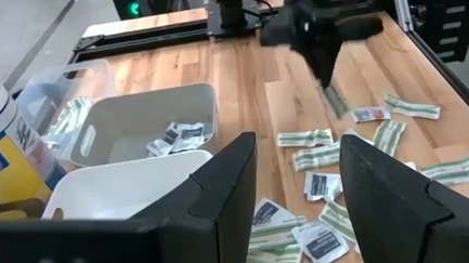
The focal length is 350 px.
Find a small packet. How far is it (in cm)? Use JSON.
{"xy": [324, 244], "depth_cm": 40.5}
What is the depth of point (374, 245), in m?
0.081
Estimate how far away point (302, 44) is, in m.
0.505
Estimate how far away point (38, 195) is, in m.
0.429
